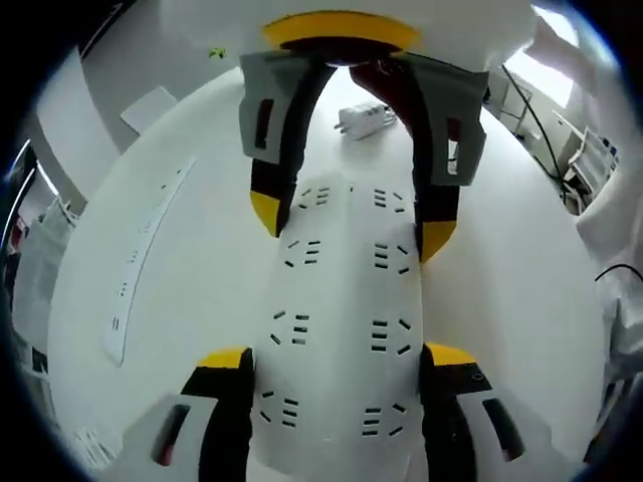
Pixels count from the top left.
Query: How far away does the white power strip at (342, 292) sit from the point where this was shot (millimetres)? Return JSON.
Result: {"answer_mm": 103}
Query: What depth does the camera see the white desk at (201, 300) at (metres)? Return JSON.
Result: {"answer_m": 0.143}
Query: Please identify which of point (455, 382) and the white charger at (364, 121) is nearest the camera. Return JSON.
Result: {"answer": "point (455, 382)"}
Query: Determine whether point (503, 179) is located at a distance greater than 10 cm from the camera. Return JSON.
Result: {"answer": true}
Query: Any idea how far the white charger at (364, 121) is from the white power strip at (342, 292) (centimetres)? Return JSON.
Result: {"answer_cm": 21.1}
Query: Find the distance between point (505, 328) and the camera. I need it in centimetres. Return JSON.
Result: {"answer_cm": 11.2}
